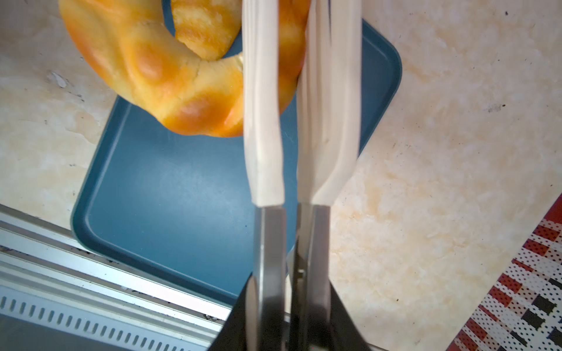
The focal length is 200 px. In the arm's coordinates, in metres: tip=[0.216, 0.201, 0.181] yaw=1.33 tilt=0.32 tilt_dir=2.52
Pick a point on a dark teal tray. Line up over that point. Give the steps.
Dark teal tray: pixel (162, 213)
Going straight down, the gripper lands at: (266, 188)
Offset right in the picture ≈ -0.132 m
Offset up in the picture ≈ -0.026 m
Picture right, in the arm's axes = (cos(yaw), sin(yaw)) = (cos(1.33), sin(1.33)) = (0.238, 0.971)
Picture up, in the arm's axes = (-sin(yaw), cos(yaw)) = (-0.971, 0.238)
Move = offset right × picture right + offset up × picture up = -0.132 × (0.238, 0.971) + (-0.026) × (-0.971, 0.238) = (-0.006, -0.134) m
Target = tip + move = (0.216, 0.201) + (-0.006, -0.134) = (0.210, 0.067) m
Distance to move = √((-0.006)² + (-0.134)²) = 0.134 m
Already lined up (within 0.02 m)? 0.134 ≥ 0.02, so no
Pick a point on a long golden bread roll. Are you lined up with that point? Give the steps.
Long golden bread roll: pixel (186, 88)
Going straight down, the gripper lands at: (266, 188)
Offset right in the picture ≈ -0.043 m
Offset up in the picture ≈ 0.085 m
Picture right, in the arm's axes = (cos(yaw), sin(yaw)) = (cos(1.33), sin(1.33)) = (0.238, 0.971)
Picture up, in the arm's axes = (-sin(yaw), cos(yaw)) = (-0.971, 0.238)
Move = offset right × picture right + offset up × picture up = -0.043 × (0.238, 0.971) + 0.085 × (-0.971, 0.238) = (-0.093, -0.022) m
Target = tip + move = (0.216, 0.201) + (-0.093, -0.022) = (0.123, 0.179) m
Distance to move = √((-0.093)² + (-0.022)²) = 0.096 m
Lined up (within 0.02 m)? 0.096 ≥ 0.02, so no
